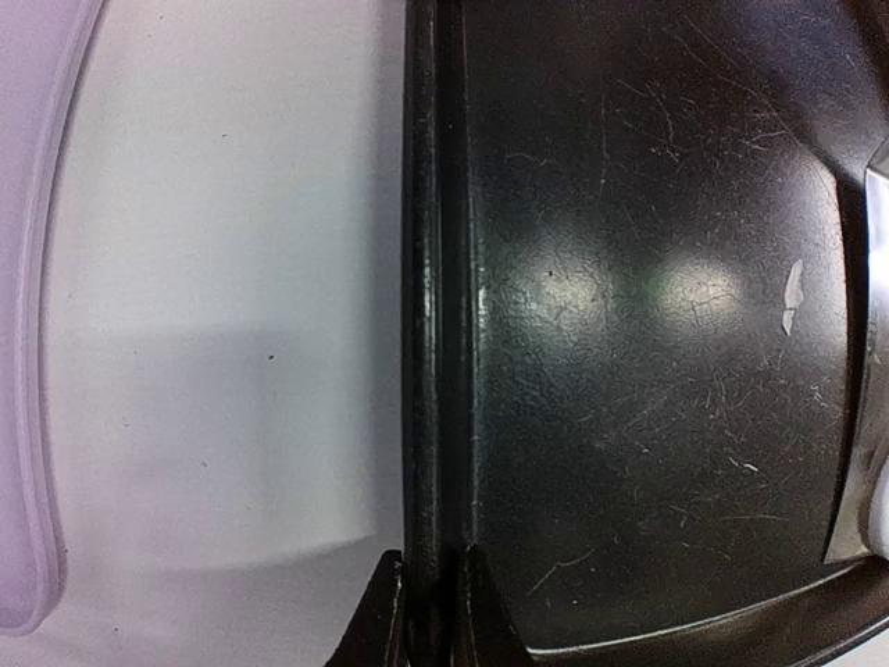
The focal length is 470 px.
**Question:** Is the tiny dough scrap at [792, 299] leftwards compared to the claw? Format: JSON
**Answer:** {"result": false}

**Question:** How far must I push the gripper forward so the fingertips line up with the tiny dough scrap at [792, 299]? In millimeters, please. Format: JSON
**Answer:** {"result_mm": 42}

